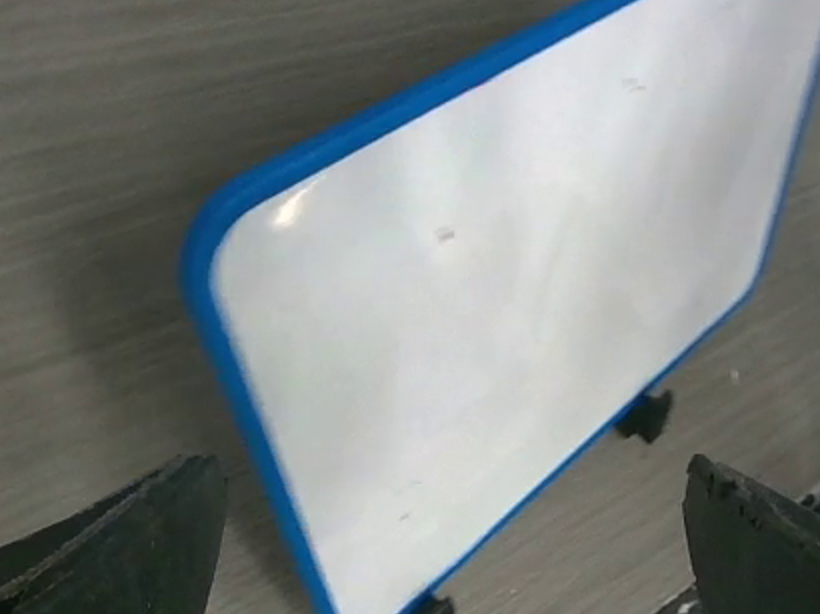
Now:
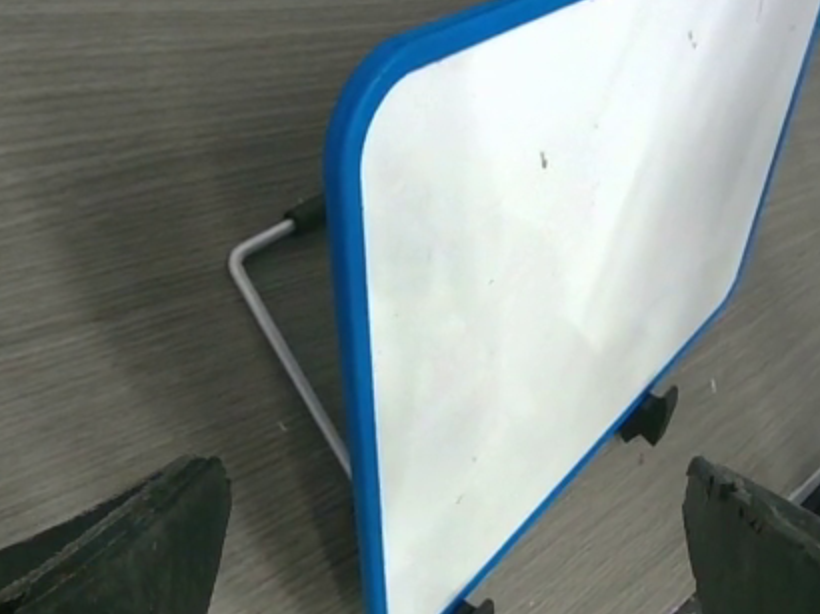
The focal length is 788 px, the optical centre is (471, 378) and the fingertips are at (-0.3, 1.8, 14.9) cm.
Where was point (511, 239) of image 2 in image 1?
[416, 306]
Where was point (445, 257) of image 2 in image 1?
[335, 335]
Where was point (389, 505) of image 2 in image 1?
[316, 528]
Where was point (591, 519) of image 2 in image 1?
[582, 512]
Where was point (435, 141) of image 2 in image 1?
[300, 250]
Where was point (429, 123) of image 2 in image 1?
[289, 238]
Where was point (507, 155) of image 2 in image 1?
[395, 241]
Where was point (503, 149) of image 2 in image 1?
[388, 238]
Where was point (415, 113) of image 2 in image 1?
[271, 232]
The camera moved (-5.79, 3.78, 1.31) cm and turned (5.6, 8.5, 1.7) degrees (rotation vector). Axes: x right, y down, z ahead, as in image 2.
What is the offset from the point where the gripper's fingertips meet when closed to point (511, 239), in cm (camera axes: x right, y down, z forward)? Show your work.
In image 1: (416, 306)
Lens distortion: small
Without the rotation = (416, 306) rotated by (-5.6, -8.5, -1.7) degrees = (296, 386)
Disparity in x = 296 - 511 = -215 px
Pixels from centre = 296 - 471 = -175 px
Depth = (focal length × move right - pixels from centre × move ahead) / disparity = (788 × (-5.79) - (-175) × 1.31) / (-215) = (-4562.52 - (-229.25)) / (-215) = -4333.27 / (-215) = 20.2 cm
Right of the camera = (x - centre x) × depth / focal length = (511 - 471) × 20.2 / 788 = 1.0 cm
Down from the camera = (y - centre y) × depth / focal length = (239 - 378) × 20.2 / 788 = -3.6 cm
From the fingertips = (right, down, depth) - fingertips = (1.0, -3.6, 20.2) - (-0.3, 1.8, 14.9) = (1.3, -5.4, 5.3) cm
Between the fingers? no
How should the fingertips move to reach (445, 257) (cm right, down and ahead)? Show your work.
In image 1: (335, 335)
Lens distortion: small
Without the rotation = (335, 335) rotated by (-5.6, -8.5, -1.7) degrees = (210, 418)
Disparity in x = 210 - 445 = -235 px
Pixels from centre = 210 - 471 = -261 px
Depth = (focal length × move right - pixels from centre × move ahead) / disparity = (788 × (-5.79) - (-261) × 1.31) / (-235) = (-4562.52 - (-341.91)) / (-235) = -4220.61 / (-235) = 18.0 cm
Right of the camera = (x - centre x) × depth / focal length = (445 - 471) × 18.0 / 788 = -0.6 cm
Down from the camera = (y - centre y) × depth / focal length = (257 - 378) × 18.0 / 788 = -2.8 cm
From the fingertips = (right, down, depth) - fingertips = (-0.6, -2.8, 18.0) - (-0.3, 1.8, 14.9) = (-0.3, -4.6, 3.1) cm
Between the fingers? no
